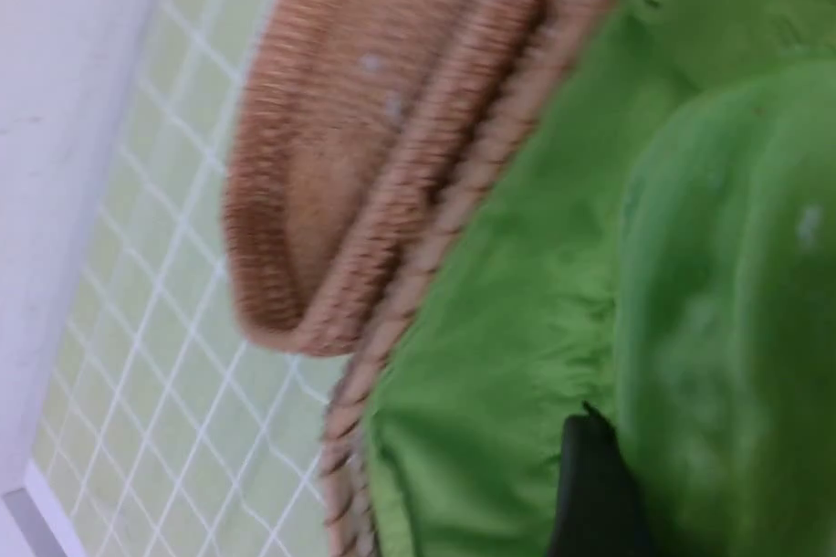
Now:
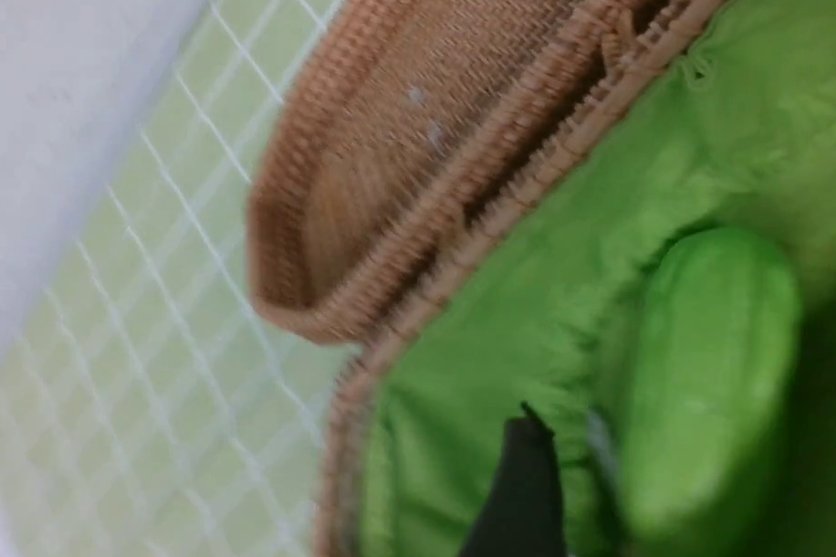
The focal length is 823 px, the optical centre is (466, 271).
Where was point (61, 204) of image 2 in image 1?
[60, 235]
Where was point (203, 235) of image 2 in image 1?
[201, 244]
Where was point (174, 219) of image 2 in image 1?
[170, 232]
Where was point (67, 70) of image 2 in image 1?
[26, 99]
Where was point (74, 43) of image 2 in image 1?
[24, 69]
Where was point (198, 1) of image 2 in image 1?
out of view
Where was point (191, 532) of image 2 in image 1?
[253, 549]
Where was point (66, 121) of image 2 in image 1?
[40, 152]
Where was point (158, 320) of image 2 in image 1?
[177, 338]
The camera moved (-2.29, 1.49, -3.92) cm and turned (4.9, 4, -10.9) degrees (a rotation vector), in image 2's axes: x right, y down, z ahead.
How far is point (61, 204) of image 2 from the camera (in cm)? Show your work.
Same point in image 1: (60, 235)
Lens distortion: small
Corrected for the turn = (60, 235) rotated by (-4.9, -4, 10.9) degrees = (-4, 221)
Shift in x = -4 − 61 = -65 px
Pixels from centre = -4 − 466 = -470 px
Depth = (focal length × move right − pixels from centre × move ahead) ÷ shift = (823 × (-2.29) − (-470) × (-3.92)) ÷ (-65) = (-1884.67 − 1842.4) ÷ (-65) = -3727.07 ÷ (-65) = 57.3 cm
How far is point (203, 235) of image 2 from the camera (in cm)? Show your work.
Same point in image 1: (201, 244)
Lens distortion: small
Corrected for the turn = (201, 244) rotated by (-4.9, -4, 10.9) degrees = (140, 258)
Shift in x = 140 − 203 = -63 px
Pixels from centre = 140 − 466 = -326 px
Depth = (focal length × move right − pixels from centre × move ahead) ÷ shift = (823 × (-2.29) − (-326) × (-3.92)) ÷ (-63) = (-1884.67 − 1277.92) ÷ (-63) = -3162.59 ÷ (-63) = 50.2 cm
